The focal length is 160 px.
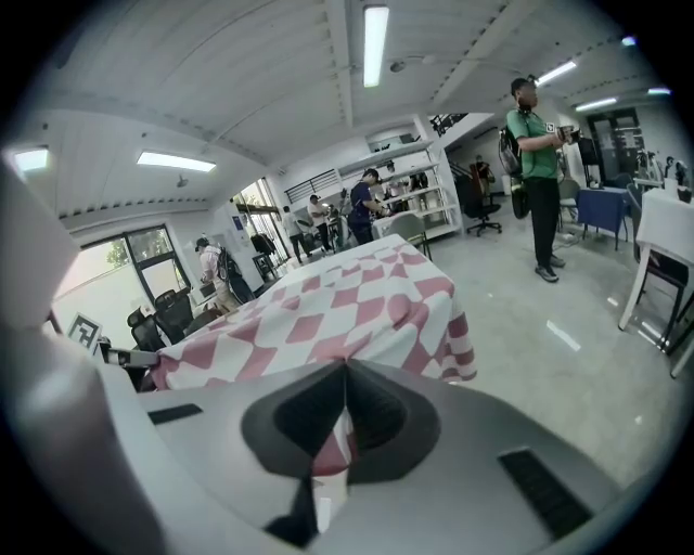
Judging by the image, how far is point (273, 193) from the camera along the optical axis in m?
5.58

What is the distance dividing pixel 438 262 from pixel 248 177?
411.4cm

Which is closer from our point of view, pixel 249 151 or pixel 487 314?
pixel 487 314

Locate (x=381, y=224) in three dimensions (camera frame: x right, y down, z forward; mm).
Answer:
(415, -711, 2026)

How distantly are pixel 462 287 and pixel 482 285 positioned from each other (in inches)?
7.57

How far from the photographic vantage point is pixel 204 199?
9.796 feet

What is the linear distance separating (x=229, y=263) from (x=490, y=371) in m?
2.90

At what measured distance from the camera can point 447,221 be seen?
317.9 centimetres

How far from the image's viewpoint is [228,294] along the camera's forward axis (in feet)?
6.36

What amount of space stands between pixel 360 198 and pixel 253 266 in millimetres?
3268

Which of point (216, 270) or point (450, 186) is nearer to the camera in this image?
point (216, 270)

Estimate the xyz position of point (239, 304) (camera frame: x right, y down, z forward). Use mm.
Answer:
(-1518, 333, 2003)

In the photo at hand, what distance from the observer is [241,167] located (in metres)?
2.59

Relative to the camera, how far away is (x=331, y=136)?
2702 millimetres

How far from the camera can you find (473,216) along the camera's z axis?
2410mm

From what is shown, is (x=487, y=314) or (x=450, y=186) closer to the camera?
(x=487, y=314)

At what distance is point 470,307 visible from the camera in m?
1.16

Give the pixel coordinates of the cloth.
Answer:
(324, 308)
